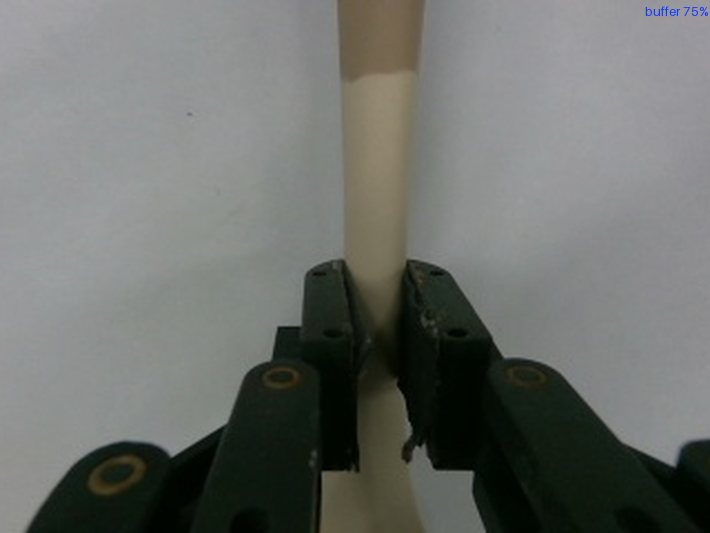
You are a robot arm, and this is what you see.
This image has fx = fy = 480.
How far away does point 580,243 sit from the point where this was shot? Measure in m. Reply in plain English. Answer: 0.133 meters.
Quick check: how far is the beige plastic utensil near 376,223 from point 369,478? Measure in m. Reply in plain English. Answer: I'd say 0.060 meters.
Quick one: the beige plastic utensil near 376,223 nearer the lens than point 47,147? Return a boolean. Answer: True
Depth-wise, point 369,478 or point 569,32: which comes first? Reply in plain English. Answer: point 369,478
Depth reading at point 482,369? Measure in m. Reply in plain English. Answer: Somewhere near 0.076 meters.
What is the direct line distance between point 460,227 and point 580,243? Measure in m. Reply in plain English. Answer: Around 0.033 meters, point to point.
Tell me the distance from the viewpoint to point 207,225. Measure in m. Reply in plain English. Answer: Looks like 0.126 meters.
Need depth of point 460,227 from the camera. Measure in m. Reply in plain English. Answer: Its depth is about 0.131 meters.
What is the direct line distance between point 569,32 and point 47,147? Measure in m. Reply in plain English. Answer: Around 0.143 meters, point to point.
